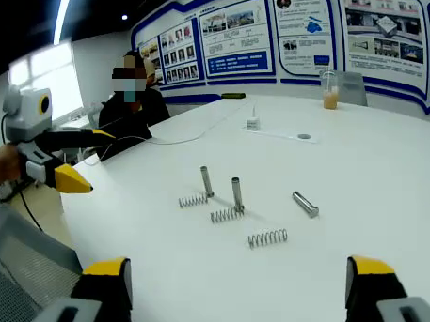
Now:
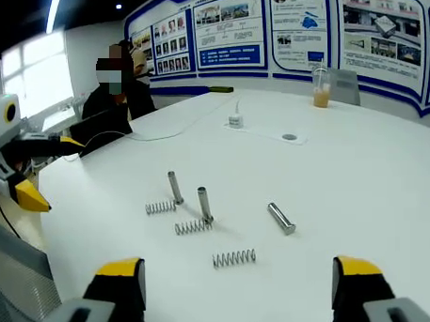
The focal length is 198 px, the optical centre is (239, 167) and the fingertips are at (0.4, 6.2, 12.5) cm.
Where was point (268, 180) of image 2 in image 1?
[289, 174]
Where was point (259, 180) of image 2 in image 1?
[281, 174]
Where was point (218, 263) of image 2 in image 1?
[254, 242]
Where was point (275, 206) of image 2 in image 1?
[298, 194]
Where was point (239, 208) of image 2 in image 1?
[267, 198]
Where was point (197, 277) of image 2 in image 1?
[234, 257]
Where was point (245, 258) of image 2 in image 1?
[277, 238]
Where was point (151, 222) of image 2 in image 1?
[185, 214]
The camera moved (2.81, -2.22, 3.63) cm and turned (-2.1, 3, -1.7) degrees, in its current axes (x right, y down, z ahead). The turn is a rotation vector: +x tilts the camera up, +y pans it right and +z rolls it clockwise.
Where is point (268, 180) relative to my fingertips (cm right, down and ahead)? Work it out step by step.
In image 1: (289, 174)
Lens distortion: small
With the camera's turn undone = (289, 174) rotated by (2.1, -3, 1.7) degrees = (278, 168)
Shift in y = 168 − 180 = -12 px
Pixels from centre = 168 − 167 = 1 px
Depth = (focal length × move down − pixels from centre × move ahead) ÷ shift = (198 × (-2.22) − 1 × 3.63) ÷ (-12) = (-439.56 − 3.63) ÷ (-12) = -443.19 ÷ (-12) = 36.9 cm
Right of the camera = (x − centre x) × depth ÷ focal length = (268 − 239) × 36.9 ÷ 198 = 5.4 cm
Down from the camera = (y − centre y) × depth ÷ focal length = (180 − 167) × 36.9 ÷ 198 = 2.4 cm
Offset = (right, down, depth) − fingertips = (5.4, 2.4, 36.9) − (0.4, 6.2, 12.5) = (5.0, -3.8, 24.4) cm
Would closing now pinch that exact spot? no
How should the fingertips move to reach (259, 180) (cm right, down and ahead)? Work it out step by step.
In image 1: (281, 174)
Lens distortion: small
With the camera's turn undone = (281, 174) rotated by (2.1, -3, 1.7) degrees = (270, 168)
Shift in y = 168 − 180 = -12 px
Pixels from centre = 168 − 167 = 1 px
Depth = (focal length × move down − pixels from centre × move ahead) ÷ shift = (198 × (-2.22) − 1 × 3.63) ÷ (-12) = (-439.56 − 3.63) ÷ (-12) = -443.19 ÷ (-12) = 36.9 cm
Right of the camera = (x − centre x) × depth ÷ focal length = (259 − 239) × 36.9 ÷ 198 = 3.7 cm
Down from the camera = (y − centre y) × depth ÷ focal length = (180 − 167) × 36.9 ÷ 198 = 2.4 cm
Offset = (right, down, depth) − fingertips = (3.7, 2.4, 36.9) − (0.4, 6.2, 12.5) = (3.3, -3.8, 24.4) cm
Would closing now pinch that exact spot? no
